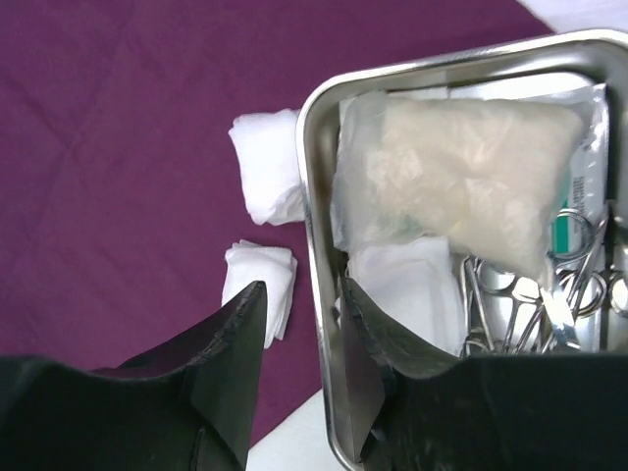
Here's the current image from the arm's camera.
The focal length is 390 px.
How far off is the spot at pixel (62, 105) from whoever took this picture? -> 13.8 inches
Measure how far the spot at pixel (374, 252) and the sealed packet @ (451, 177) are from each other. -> 2.2 inches
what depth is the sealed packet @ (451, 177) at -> 7.1 inches
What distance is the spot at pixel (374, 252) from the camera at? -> 8.2 inches
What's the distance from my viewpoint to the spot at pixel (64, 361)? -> 16.8 inches
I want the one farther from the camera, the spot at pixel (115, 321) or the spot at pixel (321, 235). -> The spot at pixel (115, 321)
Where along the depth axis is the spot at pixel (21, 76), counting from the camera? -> 14.5 inches
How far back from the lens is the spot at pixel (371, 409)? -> 2.4 inches
